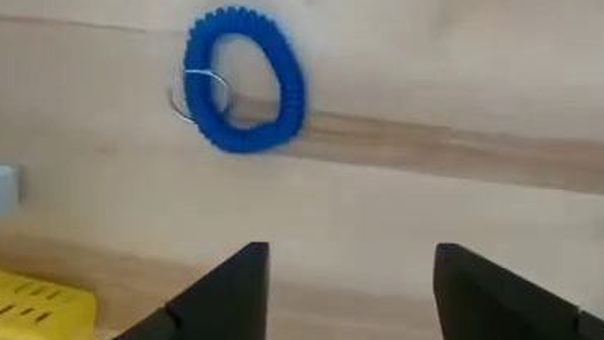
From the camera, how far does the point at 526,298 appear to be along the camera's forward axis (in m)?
0.078

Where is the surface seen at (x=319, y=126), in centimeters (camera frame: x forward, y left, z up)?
(21.2, -0.7, 1.7)

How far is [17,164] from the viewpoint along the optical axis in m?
0.227

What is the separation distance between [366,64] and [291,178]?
0.179 feet

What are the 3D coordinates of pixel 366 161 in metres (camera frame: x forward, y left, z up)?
(0.214, -0.026, 0.004)

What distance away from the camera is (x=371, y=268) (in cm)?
22.4

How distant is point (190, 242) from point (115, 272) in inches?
1.49

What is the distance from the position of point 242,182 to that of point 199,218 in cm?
2.5

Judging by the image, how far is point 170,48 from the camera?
0.210 metres

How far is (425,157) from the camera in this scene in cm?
21.1

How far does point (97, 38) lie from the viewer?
0.696 feet

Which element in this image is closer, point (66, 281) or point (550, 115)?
point (550, 115)

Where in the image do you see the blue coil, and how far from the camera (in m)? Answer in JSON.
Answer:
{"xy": [245, 79], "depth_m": 0.211}

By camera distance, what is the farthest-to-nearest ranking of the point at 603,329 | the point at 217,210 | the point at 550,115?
the point at 217,210 > the point at 550,115 > the point at 603,329

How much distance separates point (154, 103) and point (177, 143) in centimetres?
1.8

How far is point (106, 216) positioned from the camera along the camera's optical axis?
229 mm

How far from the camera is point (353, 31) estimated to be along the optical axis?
0.667 ft
